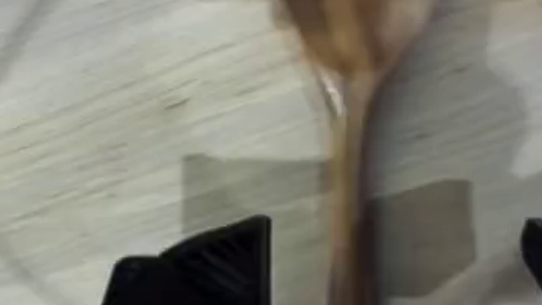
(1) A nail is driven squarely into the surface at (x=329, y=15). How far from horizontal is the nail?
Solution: around 84°
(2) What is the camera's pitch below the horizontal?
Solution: around 83°
